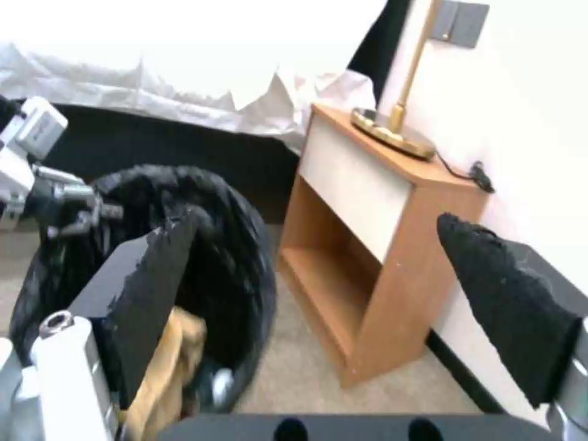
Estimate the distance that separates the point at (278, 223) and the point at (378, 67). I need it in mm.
Roughly 590 millimetres

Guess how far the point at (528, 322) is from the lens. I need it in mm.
Roughly 79 millimetres

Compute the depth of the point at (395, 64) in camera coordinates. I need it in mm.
Roughly 1057 millimetres

